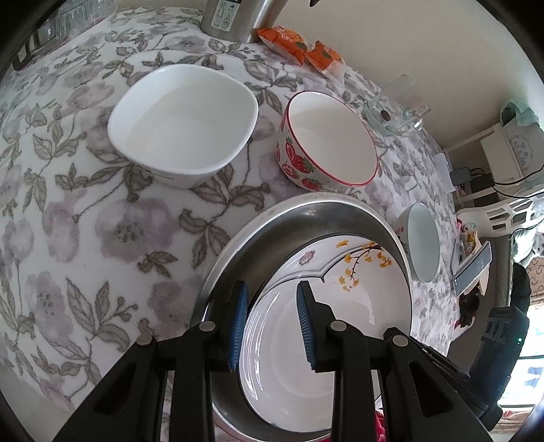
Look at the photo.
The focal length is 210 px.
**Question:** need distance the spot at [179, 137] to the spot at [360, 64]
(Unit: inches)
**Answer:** 18.7

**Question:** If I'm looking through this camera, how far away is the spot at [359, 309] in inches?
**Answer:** 6.9

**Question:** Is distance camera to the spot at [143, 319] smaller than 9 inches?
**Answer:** yes

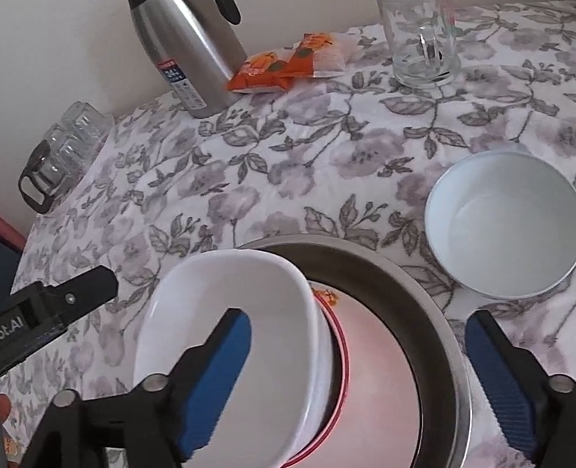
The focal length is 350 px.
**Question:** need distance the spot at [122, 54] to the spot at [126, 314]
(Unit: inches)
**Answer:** 20.6

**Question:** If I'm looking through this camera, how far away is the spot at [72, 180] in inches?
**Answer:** 23.5

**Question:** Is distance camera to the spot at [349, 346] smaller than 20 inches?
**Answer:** yes

